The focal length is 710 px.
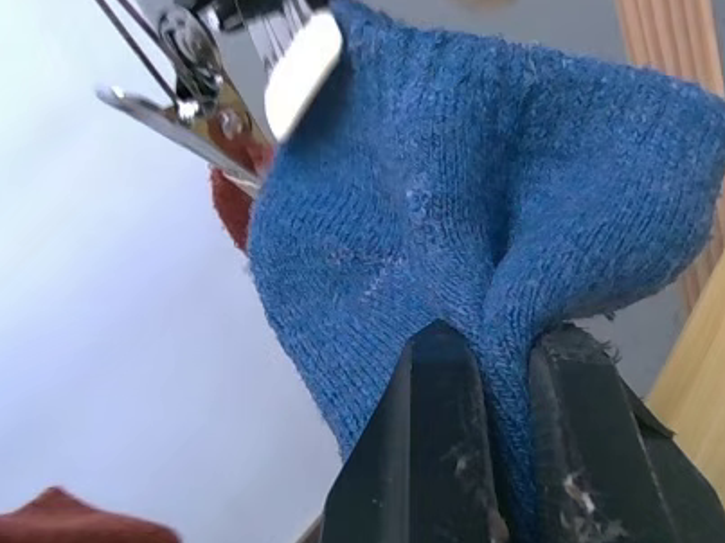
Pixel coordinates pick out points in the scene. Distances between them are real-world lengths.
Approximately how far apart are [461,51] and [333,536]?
0.075 meters

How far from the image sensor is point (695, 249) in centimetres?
9.6

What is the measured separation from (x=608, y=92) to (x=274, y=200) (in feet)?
0.188

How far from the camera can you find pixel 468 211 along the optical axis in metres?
0.105

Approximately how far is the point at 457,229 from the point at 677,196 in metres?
0.031

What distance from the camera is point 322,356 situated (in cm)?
11.2

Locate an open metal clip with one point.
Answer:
(232, 121)

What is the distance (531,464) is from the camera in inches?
3.00

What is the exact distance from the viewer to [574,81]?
0.346 feet

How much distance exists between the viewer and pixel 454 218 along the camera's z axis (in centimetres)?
10.5

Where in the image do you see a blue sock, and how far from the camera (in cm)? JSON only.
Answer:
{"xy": [474, 189], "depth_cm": 10.5}

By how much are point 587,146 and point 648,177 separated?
1.1cm

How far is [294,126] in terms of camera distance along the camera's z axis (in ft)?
0.402

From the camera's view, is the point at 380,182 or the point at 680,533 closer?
the point at 680,533

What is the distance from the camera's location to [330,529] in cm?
6.4

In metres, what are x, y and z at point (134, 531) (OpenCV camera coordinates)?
(-0.050, 0.057, 0.161)

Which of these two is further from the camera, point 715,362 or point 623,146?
point 715,362

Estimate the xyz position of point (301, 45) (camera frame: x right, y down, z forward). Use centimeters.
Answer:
(-1.1, -3.9, 12.5)

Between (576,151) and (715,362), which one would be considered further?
(715,362)
